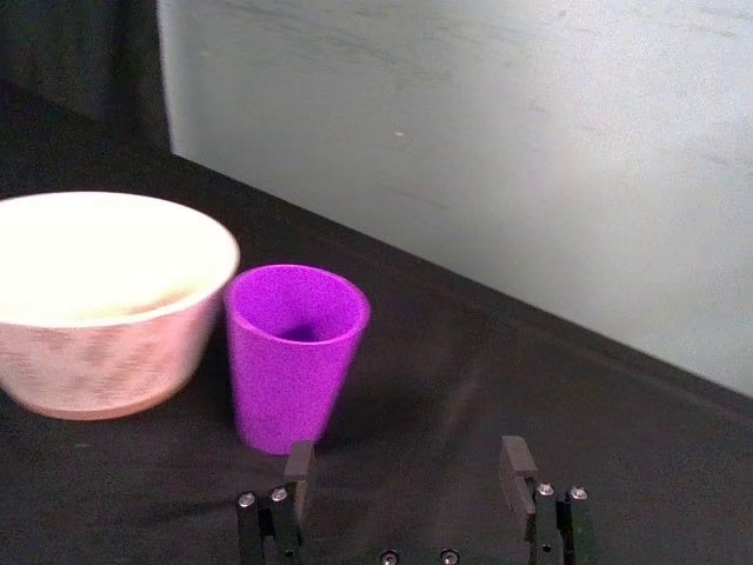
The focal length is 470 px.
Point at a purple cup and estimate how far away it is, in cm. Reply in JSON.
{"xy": [297, 317], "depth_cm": 24.9}
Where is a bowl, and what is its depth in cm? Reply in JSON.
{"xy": [113, 279], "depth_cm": 29.0}
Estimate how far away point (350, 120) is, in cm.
76.0
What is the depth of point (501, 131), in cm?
66.4
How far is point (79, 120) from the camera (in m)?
0.59
